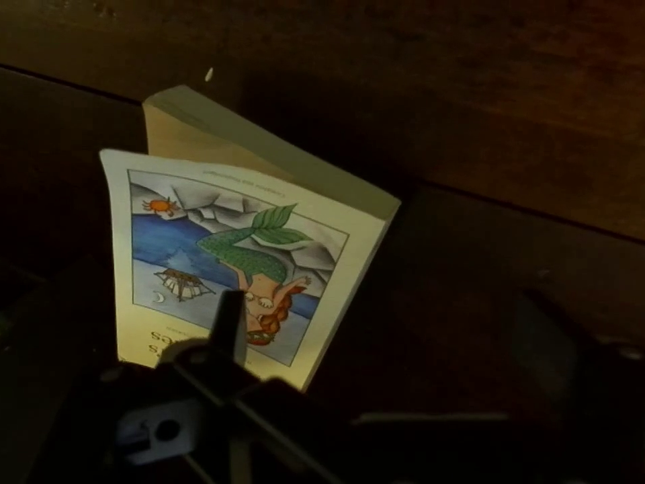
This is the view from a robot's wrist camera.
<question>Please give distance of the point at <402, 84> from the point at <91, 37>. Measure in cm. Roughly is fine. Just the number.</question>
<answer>22</answer>
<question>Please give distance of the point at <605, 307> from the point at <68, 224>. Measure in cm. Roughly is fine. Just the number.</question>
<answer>43</answer>
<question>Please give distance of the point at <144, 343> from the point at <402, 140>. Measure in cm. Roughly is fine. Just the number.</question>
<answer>21</answer>
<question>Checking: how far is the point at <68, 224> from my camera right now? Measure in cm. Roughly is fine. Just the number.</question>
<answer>45</answer>
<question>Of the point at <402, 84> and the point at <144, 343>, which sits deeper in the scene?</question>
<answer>point at <144, 343></answer>
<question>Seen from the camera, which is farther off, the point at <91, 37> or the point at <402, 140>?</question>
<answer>point at <91, 37></answer>
